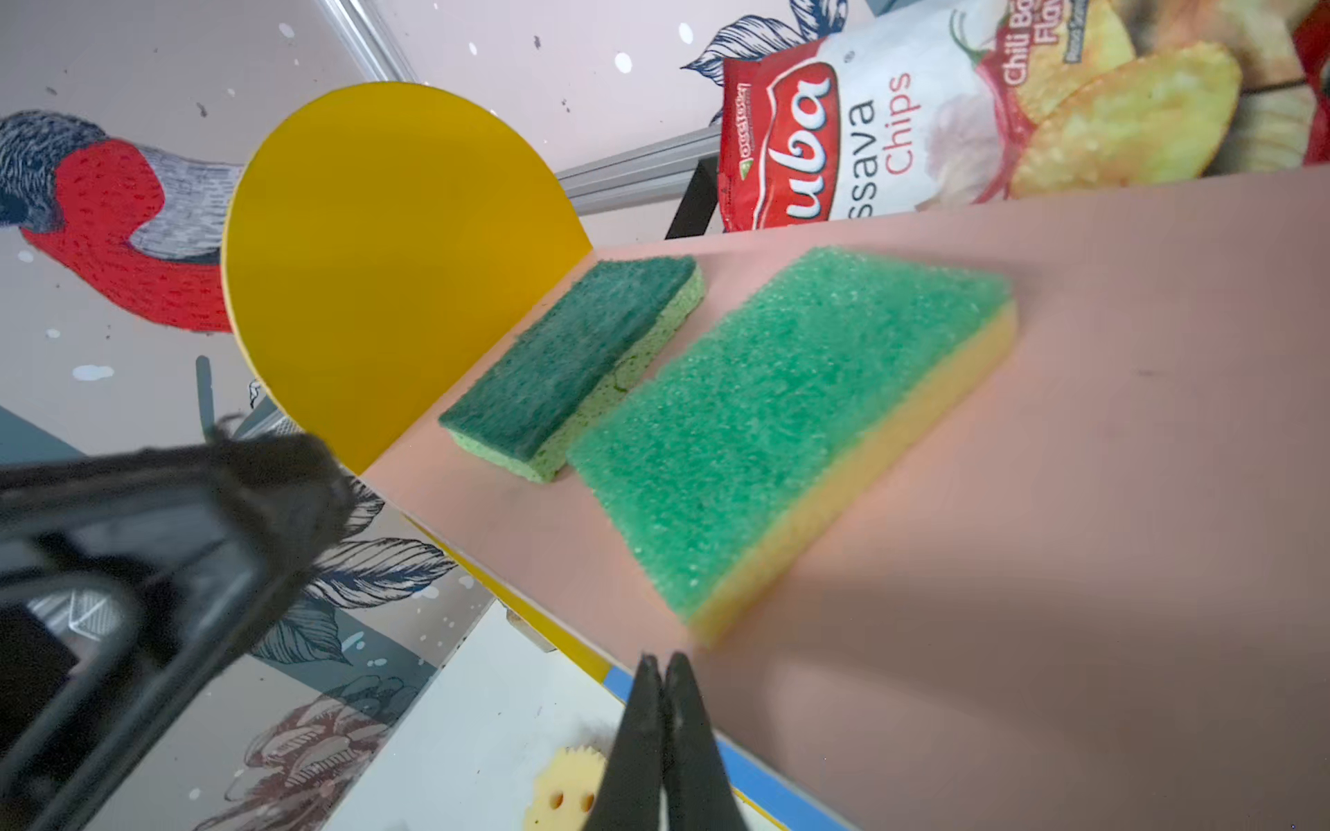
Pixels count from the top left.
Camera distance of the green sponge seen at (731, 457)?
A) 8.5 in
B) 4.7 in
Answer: B) 4.7 in
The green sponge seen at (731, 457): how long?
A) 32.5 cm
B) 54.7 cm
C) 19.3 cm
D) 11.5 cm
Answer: D) 11.5 cm
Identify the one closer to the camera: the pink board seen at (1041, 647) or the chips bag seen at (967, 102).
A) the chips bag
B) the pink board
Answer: B) the pink board
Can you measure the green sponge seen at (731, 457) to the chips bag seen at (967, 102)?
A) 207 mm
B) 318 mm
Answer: A) 207 mm
